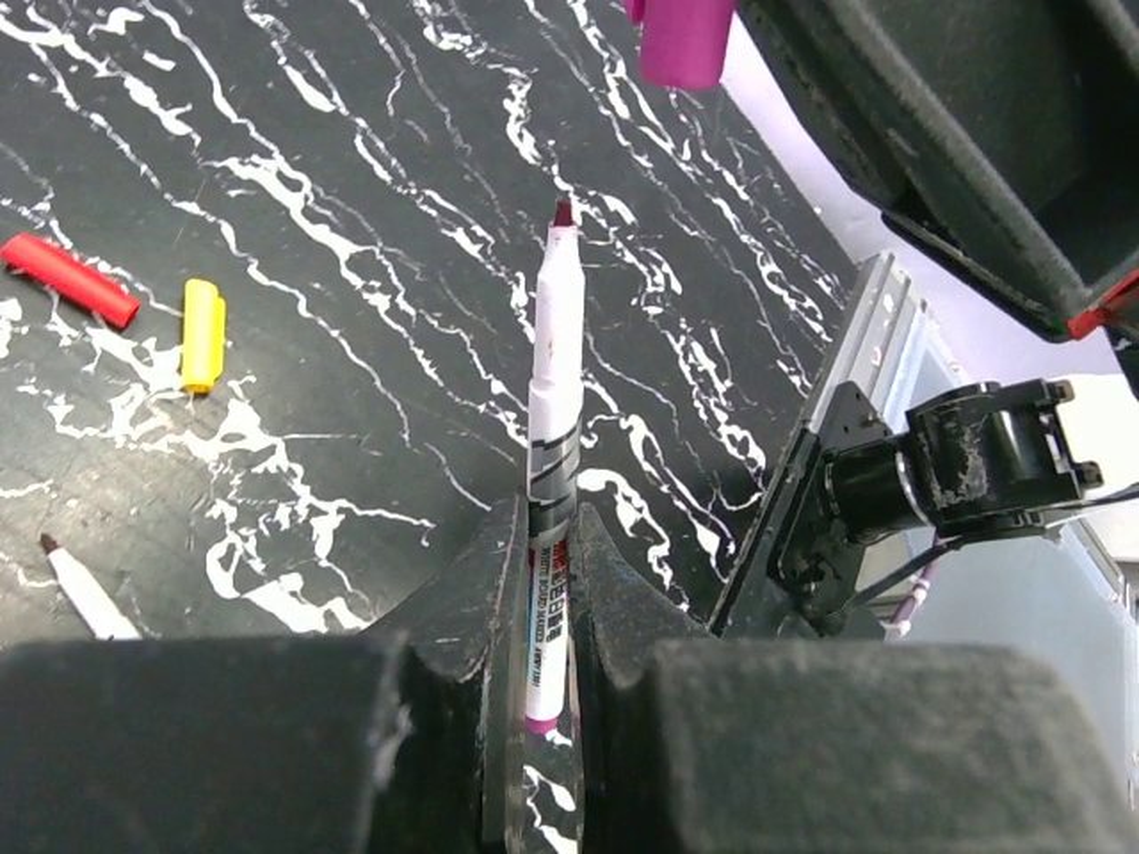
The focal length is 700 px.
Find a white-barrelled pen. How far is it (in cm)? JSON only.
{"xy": [554, 381], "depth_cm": 12.6}
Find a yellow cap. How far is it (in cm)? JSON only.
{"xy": [205, 337], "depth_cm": 26.0}
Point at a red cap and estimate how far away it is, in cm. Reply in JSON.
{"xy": [70, 283], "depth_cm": 23.8}
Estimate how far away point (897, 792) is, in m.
0.030
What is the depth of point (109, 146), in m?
0.268
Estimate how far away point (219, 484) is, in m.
0.257
